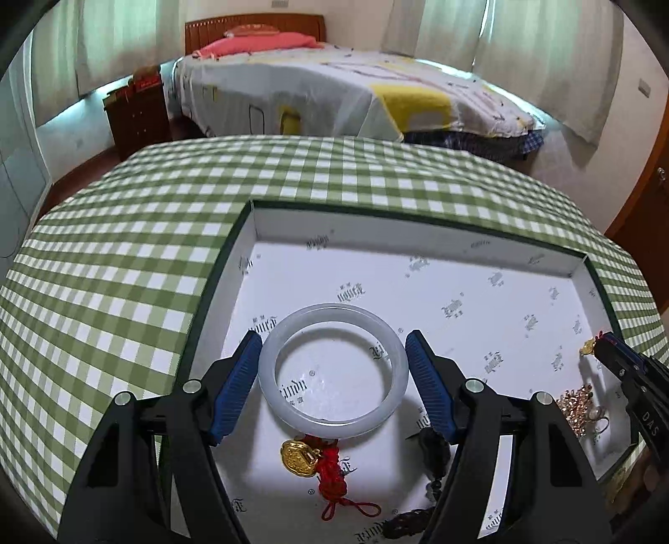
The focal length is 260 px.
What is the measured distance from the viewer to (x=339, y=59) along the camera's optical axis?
64.2 cm

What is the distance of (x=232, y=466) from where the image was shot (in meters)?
0.093

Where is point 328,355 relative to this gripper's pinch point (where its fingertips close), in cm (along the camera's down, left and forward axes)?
(1.3, 0.4, 0.8)

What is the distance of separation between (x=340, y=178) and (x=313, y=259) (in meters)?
0.115

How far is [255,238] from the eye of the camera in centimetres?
18.5

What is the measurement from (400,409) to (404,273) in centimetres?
9.4

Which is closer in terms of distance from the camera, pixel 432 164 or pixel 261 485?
pixel 261 485

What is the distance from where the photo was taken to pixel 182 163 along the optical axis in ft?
0.851

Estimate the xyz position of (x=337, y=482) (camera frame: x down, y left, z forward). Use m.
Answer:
(0.096, -0.001, 0.088)

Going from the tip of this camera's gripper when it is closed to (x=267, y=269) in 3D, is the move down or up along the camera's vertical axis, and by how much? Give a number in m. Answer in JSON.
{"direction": "up", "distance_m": 0.035}

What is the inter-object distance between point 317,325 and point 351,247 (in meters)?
0.067

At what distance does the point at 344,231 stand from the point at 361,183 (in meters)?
0.094

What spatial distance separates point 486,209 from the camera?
239 mm

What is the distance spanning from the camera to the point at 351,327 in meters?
0.150

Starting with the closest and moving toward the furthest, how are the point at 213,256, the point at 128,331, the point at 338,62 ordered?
1. the point at 128,331
2. the point at 213,256
3. the point at 338,62

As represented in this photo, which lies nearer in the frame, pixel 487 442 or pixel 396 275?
pixel 487 442

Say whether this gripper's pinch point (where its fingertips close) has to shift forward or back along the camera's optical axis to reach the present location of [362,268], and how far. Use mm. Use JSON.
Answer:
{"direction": "forward", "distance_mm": 48}

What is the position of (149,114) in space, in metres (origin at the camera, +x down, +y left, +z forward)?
(-1.080, 1.291, 1.199)

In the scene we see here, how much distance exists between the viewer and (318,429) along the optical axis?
0.318 feet

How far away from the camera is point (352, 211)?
17.1 cm

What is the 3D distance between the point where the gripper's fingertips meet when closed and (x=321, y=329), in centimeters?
1.9

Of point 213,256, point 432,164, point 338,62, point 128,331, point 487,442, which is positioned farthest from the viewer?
point 338,62

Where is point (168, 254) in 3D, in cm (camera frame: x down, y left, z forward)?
(-1.2, 13.3, 17.5)

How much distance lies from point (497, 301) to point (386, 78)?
1.616 feet

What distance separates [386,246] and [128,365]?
0.199 meters

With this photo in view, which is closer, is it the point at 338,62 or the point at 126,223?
the point at 126,223

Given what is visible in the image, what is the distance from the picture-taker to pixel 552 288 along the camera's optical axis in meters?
0.183
